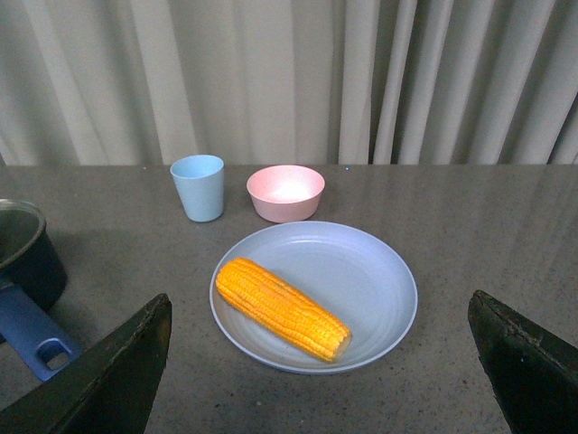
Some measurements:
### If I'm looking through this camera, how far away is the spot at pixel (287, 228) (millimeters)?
Approximately 494 millimeters

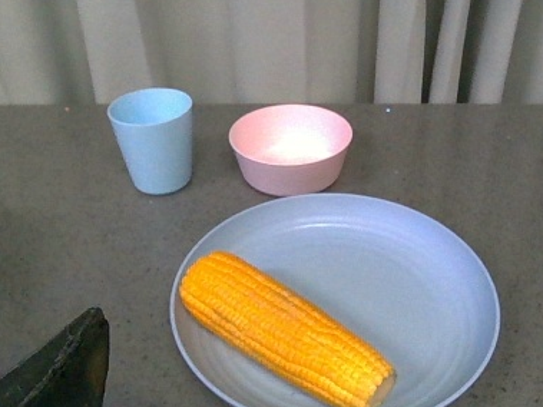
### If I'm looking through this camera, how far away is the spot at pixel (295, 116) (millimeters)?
Approximately 608 millimeters

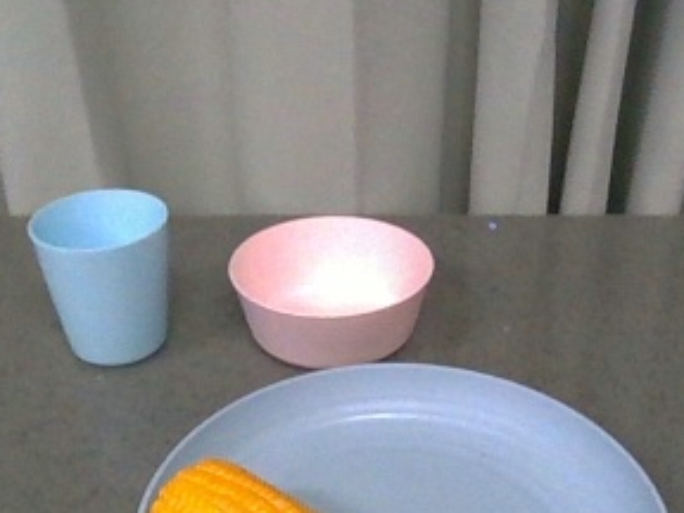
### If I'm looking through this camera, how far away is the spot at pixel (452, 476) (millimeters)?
Approximately 457 millimeters

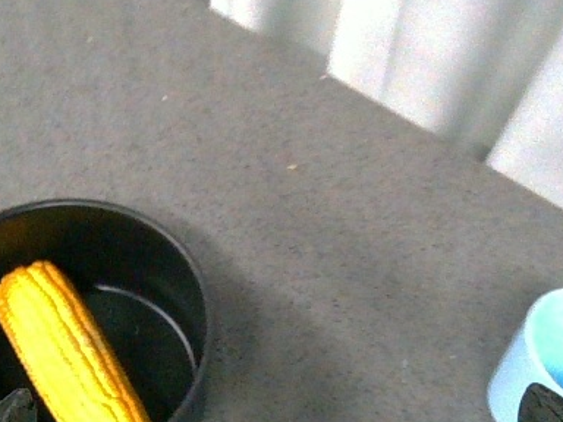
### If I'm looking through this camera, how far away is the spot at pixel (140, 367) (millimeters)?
Approximately 362 millimeters

